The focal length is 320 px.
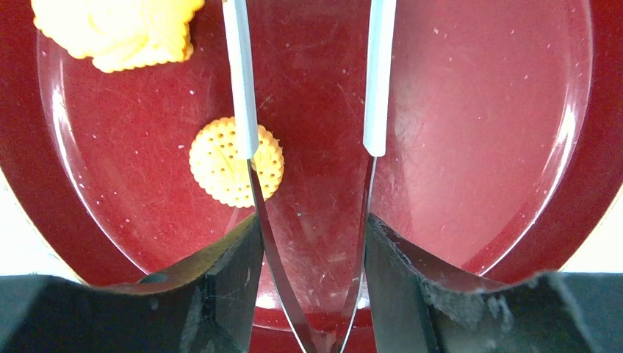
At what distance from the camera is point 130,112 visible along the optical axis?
161mm

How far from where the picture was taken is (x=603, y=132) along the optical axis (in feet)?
0.51

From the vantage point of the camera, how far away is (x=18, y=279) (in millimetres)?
34

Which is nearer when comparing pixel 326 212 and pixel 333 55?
pixel 333 55

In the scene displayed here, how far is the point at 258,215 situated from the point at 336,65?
0.08 meters

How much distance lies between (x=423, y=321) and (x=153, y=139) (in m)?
0.16

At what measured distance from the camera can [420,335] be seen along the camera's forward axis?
0.06m

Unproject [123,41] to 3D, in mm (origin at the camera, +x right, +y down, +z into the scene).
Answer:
(-78, -56, 128)

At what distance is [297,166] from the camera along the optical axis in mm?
173

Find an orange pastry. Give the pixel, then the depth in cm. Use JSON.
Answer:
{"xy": [117, 29], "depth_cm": 12.4}

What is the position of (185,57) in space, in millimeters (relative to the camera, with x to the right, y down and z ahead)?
(-58, -55, 142)

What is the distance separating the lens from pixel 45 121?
161 millimetres

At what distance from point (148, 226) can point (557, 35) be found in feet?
0.78

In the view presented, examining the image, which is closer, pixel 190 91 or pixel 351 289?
pixel 190 91

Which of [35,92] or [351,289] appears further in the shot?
[351,289]

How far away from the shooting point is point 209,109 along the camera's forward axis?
16.0 centimetres

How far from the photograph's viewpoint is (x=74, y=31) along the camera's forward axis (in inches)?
4.80

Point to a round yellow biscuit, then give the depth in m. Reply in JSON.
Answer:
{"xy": [217, 165], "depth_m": 0.161}

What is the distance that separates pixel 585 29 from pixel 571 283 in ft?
0.55
